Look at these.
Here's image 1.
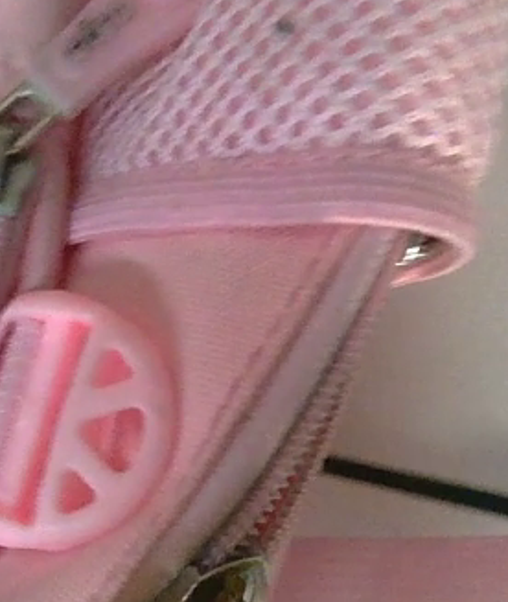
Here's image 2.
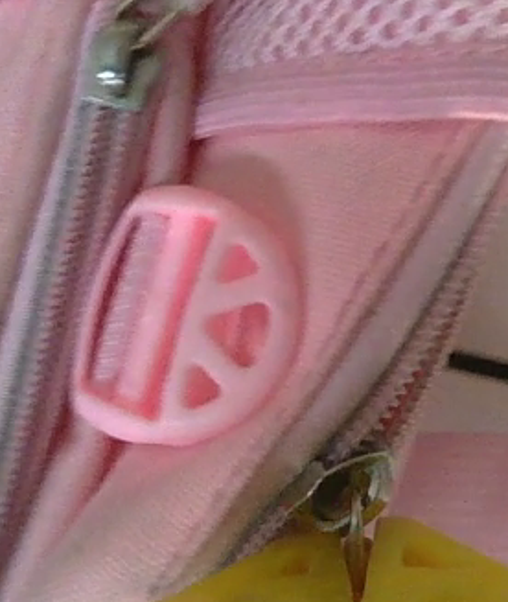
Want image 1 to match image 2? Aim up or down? Down.
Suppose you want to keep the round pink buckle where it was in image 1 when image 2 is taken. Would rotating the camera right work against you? No.
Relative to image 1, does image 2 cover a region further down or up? Down.
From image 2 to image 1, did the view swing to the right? Yes.
